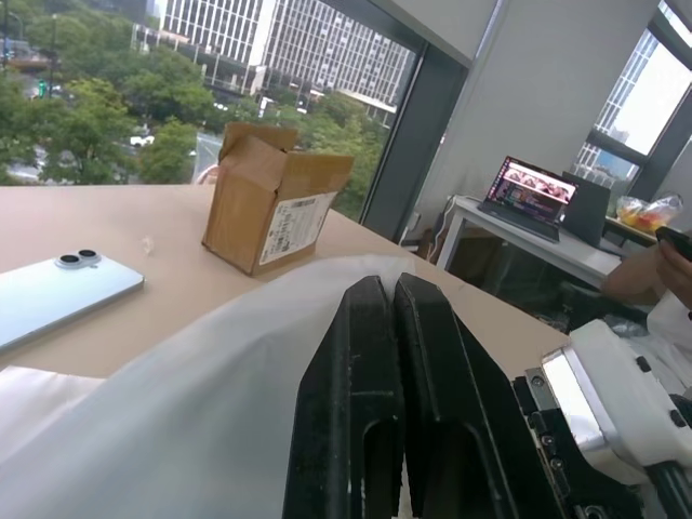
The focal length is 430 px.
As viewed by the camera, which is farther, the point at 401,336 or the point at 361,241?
the point at 361,241

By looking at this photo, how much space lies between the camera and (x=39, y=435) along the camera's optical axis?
0.155m

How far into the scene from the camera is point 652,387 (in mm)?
116

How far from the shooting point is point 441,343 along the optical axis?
6.9 centimetres

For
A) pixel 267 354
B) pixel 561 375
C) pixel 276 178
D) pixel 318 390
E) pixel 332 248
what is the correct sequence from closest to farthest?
1. pixel 318 390
2. pixel 267 354
3. pixel 561 375
4. pixel 276 178
5. pixel 332 248

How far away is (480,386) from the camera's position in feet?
0.205

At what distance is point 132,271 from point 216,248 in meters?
0.110

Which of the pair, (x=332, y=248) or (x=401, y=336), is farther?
(x=332, y=248)

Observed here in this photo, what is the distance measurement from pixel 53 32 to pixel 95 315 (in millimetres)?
959

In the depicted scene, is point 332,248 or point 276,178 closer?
point 276,178

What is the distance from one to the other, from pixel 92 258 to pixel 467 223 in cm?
102.7

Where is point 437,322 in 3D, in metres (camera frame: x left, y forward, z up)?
(-0.016, 0.073, -0.010)

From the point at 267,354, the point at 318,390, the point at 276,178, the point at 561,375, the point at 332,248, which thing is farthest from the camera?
the point at 332,248

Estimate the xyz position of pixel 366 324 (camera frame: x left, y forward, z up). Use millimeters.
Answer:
(-4, 72, -10)

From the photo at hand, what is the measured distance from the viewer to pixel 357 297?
0.263ft

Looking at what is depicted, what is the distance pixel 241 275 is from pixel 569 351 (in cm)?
35.6

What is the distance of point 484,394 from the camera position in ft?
0.203

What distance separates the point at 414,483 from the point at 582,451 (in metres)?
0.081

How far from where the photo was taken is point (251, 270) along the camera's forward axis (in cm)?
44.4

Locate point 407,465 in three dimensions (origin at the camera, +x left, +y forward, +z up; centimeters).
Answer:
(-1.0, 6.4, -3.1)

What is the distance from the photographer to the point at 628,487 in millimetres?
114

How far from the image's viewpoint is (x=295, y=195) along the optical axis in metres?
0.454
